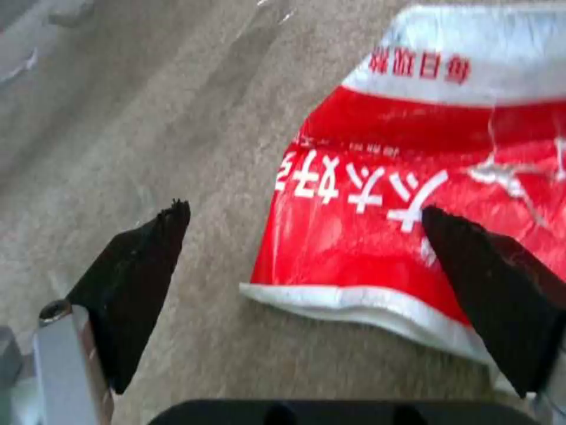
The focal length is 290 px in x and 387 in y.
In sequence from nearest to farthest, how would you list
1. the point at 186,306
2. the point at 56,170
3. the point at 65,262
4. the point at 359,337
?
the point at 359,337
the point at 186,306
the point at 65,262
the point at 56,170

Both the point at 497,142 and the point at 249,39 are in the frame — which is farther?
the point at 249,39

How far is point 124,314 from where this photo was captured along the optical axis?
0.076 meters

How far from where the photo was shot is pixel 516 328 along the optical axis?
77 millimetres

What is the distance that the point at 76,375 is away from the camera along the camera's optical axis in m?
0.058

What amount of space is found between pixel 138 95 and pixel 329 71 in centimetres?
17.0

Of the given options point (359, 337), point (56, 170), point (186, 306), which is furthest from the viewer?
point (56, 170)

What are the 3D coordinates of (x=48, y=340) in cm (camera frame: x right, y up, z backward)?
(-5.1, -2.1, -6.2)

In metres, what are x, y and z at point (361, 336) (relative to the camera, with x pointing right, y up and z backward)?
(0.033, -0.039, -0.122)

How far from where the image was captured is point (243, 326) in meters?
0.138

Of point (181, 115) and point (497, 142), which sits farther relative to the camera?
point (181, 115)

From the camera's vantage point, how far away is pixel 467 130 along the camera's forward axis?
3.95 inches

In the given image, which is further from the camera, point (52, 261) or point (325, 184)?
point (52, 261)

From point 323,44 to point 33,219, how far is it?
0.242 m

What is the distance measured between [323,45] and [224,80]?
7.9 cm

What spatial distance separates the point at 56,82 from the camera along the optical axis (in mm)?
311

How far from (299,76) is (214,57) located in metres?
0.086

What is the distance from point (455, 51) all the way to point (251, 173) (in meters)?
0.117

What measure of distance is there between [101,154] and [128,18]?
17.5cm

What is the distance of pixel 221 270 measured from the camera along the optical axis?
15.4cm

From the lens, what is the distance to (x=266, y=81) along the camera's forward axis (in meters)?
0.212

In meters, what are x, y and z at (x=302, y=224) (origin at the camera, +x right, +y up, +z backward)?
(0.009, -0.003, -0.128)

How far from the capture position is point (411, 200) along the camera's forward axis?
0.382 ft
